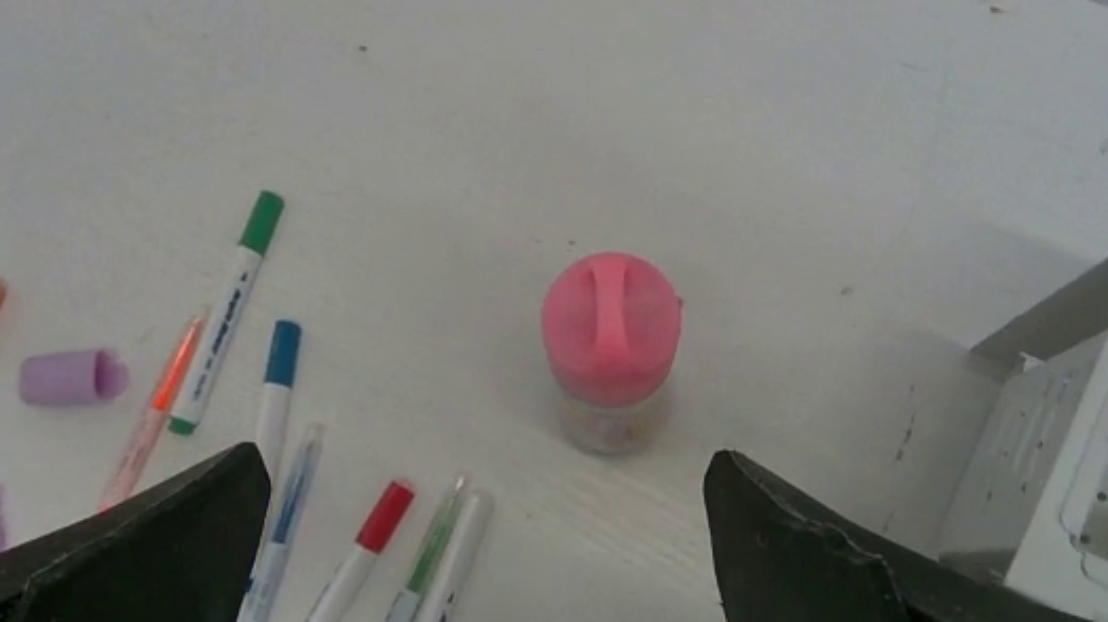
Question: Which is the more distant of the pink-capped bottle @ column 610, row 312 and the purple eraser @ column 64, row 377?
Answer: The purple eraser

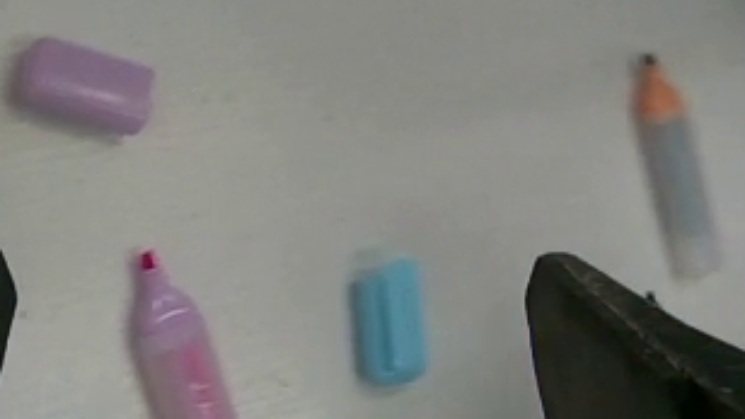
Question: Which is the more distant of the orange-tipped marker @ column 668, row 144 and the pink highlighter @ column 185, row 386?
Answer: The orange-tipped marker

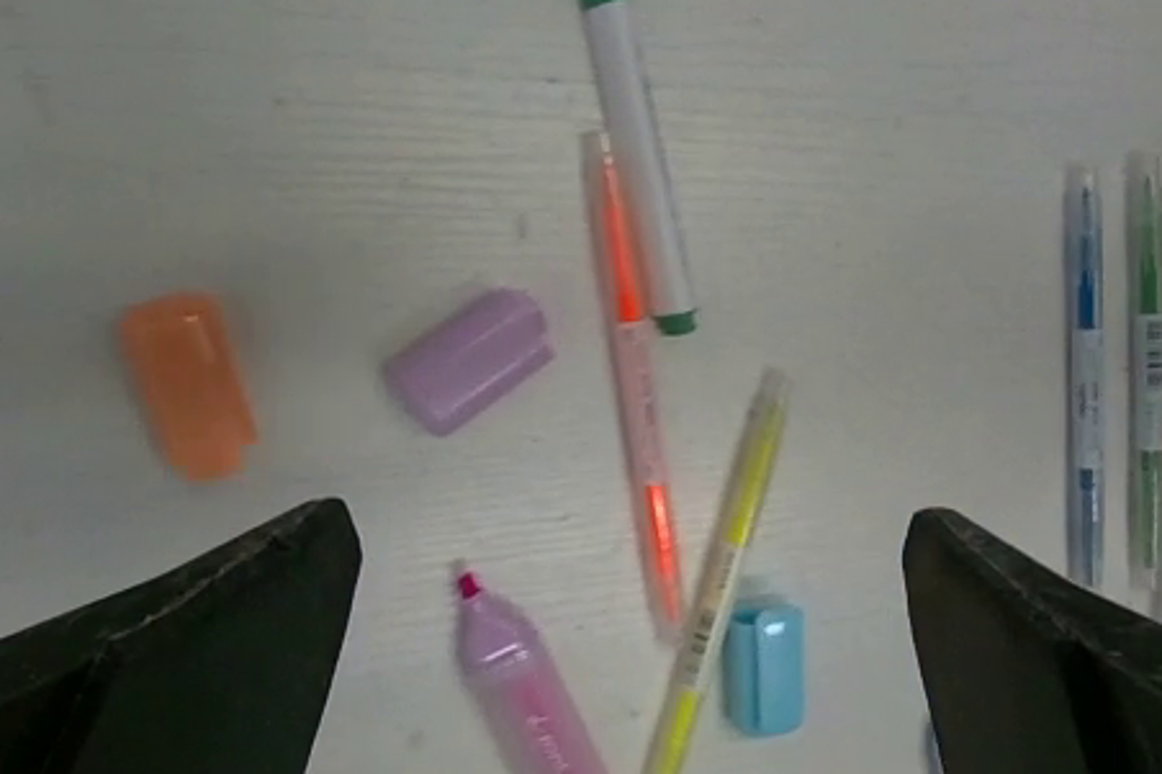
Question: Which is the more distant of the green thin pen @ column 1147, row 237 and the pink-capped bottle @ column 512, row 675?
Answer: The green thin pen

